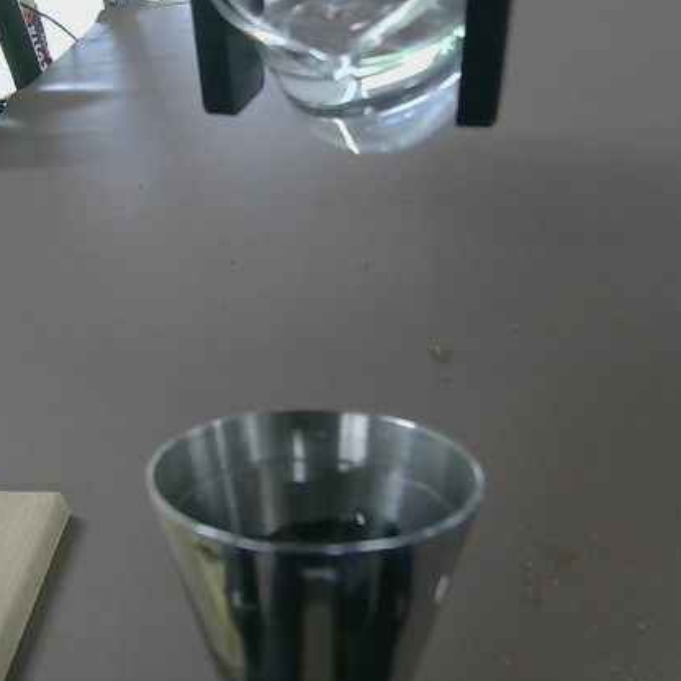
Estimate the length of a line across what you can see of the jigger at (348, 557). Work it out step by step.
Real size: about 3.6 cm
Opposite edges: (174, 557), (457, 557)
Size in the image = 457 - 174 = 283 px
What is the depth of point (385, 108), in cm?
17.5
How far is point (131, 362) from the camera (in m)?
0.469
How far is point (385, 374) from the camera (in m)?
0.424
